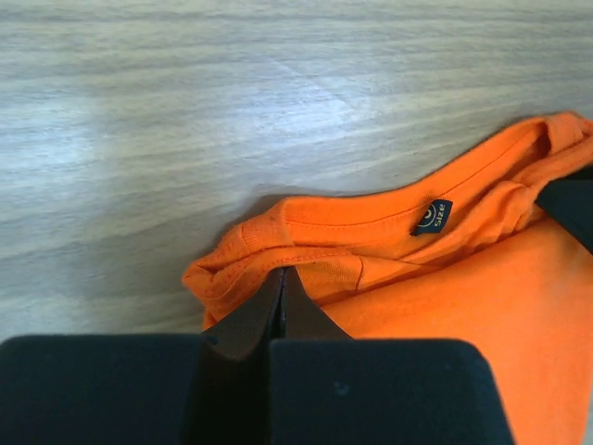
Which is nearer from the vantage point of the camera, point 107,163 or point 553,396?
point 107,163

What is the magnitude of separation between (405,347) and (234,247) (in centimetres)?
11.0

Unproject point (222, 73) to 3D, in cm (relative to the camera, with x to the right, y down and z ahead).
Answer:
(-2.7, -5.3, 12.6)

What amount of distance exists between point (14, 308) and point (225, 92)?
4.04 inches

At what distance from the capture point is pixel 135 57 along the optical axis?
4.52 inches

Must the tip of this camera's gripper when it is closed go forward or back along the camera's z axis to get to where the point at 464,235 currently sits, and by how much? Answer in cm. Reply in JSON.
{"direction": "forward", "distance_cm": 2.7}

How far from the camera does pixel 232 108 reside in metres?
0.130

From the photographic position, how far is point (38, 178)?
113 mm

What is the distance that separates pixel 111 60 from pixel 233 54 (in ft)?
0.129

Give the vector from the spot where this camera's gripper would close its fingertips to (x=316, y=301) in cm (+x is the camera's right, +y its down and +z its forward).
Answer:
(1.4, 1.3, 0.5)

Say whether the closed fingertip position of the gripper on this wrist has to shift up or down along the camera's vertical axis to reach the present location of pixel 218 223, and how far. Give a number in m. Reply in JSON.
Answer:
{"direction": "up", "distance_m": 0.020}

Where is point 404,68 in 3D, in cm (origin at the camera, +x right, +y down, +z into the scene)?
(4.5, -6.7, 15.2)

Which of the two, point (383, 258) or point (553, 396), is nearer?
point (383, 258)

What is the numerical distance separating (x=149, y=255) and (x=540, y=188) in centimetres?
18.3

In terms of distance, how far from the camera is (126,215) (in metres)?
0.126

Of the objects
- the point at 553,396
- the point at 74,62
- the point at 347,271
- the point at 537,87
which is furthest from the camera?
the point at 553,396

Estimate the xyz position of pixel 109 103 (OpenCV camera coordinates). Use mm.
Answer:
(-61, -40, 115)

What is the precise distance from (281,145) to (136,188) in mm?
55

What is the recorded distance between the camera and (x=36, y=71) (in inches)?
4.18

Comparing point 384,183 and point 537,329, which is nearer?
point 384,183

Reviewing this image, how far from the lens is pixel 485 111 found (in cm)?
17.5

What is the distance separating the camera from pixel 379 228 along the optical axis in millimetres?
162

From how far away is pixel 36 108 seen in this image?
0.356 ft

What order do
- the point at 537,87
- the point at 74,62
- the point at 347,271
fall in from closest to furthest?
the point at 74,62 → the point at 347,271 → the point at 537,87

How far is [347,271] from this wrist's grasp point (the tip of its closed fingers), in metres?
0.027

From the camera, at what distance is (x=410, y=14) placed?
14.7cm

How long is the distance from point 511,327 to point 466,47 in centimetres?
14.0
